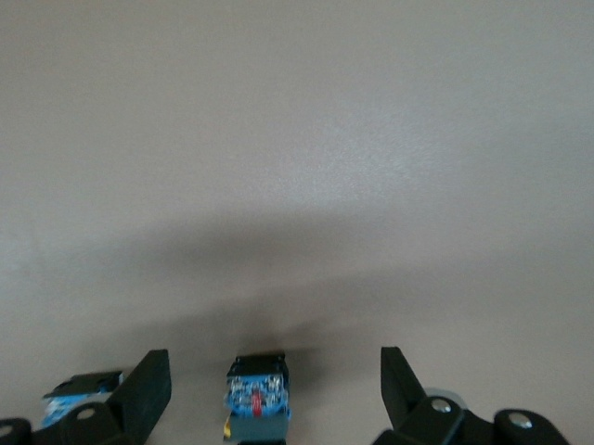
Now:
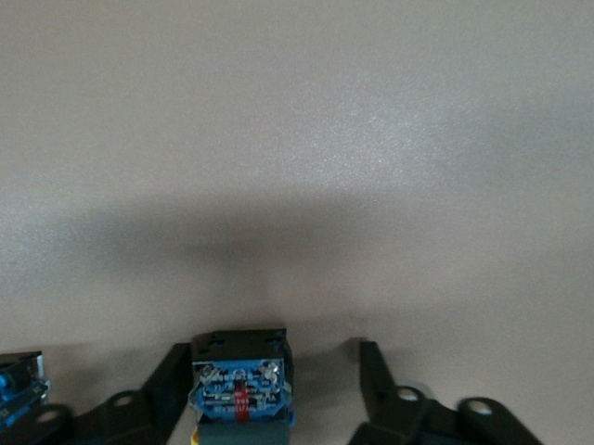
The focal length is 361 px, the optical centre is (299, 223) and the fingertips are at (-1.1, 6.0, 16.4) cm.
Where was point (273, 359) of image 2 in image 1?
[276, 374]
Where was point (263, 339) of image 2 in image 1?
[269, 362]
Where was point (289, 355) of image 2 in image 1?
[286, 372]
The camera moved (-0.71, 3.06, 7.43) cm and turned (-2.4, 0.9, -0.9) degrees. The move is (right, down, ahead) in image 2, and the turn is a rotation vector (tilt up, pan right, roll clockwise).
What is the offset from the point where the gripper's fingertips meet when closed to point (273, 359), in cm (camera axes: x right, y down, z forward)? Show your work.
In image 1: (276, 374)
Lens distortion: small
With the camera's turn undone = (276, 374) rotated by (2.4, -0.9, 0.9) degrees = (269, 356)
Parallax in x = 269 - 273 = -4 px, too small to triangulate
Depth ~ 13.1 cm
Right of the camera = (x - centre x) * depth / focal length = (273 - 299) * 13.1 / 361 = -0.9 cm
Down from the camera = (y - centre y) * depth / focal length = (359 - 223) * 13.1 / 361 = 4.9 cm
Offset = (right, down, depth) - fingertips = (-0.9, 4.9, 13.1) - (-1.1, 6.0, 16.4) = (0.2, -1.1, -3.3) cm
Is that point where the fingertips would close? maybe
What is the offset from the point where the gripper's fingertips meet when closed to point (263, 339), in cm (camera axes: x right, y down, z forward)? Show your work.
In image 1: (269, 362)
Lens distortion: small, but there's too little parallax to triangulate reliably
Depth ~ 14.5 cm
Right of the camera = (x - centre x) * depth / focal length = (263 - 299) * 14.5 / 361 = -1.4 cm
Down from the camera = (y - centre y) * depth / focal length = (339 - 223) * 14.5 / 361 = 4.7 cm
Offset = (right, down, depth) - fingertips = (-1.4, 4.7, 14.5) - (-1.1, 6.0, 16.4) = (-0.3, -1.3, -1.9) cm
Is that point where the fingertips would close? maybe
